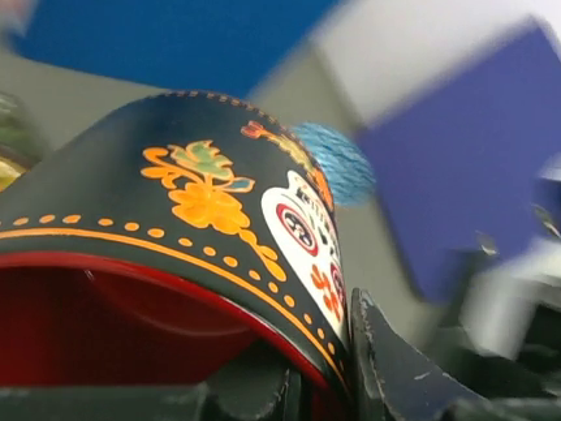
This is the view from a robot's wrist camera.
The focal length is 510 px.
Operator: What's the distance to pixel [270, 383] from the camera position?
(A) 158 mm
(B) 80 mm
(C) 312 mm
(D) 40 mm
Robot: (B)
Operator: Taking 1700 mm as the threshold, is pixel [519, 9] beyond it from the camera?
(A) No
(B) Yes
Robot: (A)
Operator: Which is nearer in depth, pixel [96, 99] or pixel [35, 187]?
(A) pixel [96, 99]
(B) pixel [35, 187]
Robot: (B)
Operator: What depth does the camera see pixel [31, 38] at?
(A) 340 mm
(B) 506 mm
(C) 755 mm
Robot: (B)
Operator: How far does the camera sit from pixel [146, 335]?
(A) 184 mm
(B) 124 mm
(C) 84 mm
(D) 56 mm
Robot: (A)
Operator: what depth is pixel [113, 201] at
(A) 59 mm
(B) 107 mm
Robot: (B)
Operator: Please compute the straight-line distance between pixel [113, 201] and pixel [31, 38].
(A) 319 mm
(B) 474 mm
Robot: (B)
